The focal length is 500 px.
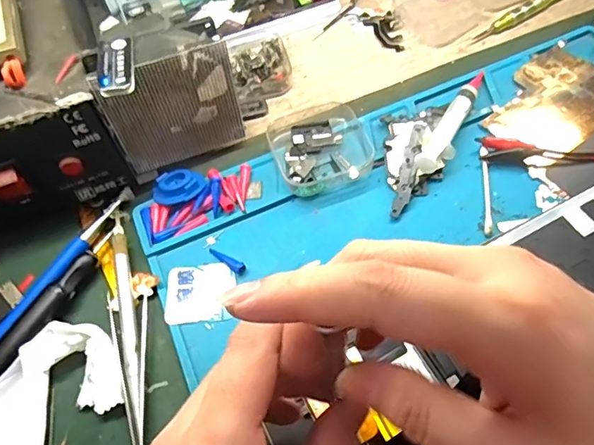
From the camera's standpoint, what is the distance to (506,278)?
144 millimetres

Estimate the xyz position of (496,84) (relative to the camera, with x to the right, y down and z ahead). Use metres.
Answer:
(0.146, -0.101, 0.358)

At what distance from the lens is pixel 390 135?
1.112ft

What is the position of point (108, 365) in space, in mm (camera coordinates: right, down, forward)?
(-101, 77, 270)

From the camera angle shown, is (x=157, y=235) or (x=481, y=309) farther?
(x=157, y=235)

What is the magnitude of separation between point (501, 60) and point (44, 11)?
1.037 feet

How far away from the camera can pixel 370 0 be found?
0.44 m

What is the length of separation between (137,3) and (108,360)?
12.85 inches

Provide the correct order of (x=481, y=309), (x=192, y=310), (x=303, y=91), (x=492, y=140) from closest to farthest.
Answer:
(x=481, y=309) < (x=192, y=310) < (x=492, y=140) < (x=303, y=91)

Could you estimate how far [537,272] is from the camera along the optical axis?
0.15 metres

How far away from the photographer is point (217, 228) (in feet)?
1.05

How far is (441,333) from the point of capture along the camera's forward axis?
13.5 cm

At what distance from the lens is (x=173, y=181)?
0.33 metres

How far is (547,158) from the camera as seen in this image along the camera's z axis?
318 millimetres

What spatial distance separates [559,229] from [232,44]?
282 mm

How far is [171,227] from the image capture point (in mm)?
320

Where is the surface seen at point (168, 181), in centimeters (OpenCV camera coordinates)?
(-8.4, -2.7, 32.8)

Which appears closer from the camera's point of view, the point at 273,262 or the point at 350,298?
the point at 350,298

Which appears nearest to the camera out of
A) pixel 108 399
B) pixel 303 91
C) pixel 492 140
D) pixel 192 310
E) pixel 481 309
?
pixel 481 309

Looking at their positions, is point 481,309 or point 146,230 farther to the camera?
point 146,230

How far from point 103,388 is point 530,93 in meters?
0.33

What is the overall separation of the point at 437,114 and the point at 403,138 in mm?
39

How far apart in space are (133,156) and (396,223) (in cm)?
17.6
